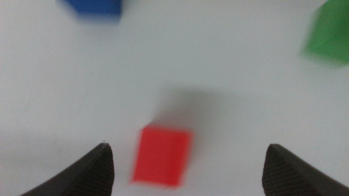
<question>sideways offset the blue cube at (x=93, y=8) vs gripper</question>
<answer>left: 9.4 centimeters</answer>
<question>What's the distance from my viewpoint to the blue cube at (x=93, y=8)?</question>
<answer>about 26.3 centimeters</answer>
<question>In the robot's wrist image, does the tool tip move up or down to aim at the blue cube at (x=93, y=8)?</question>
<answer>up</answer>
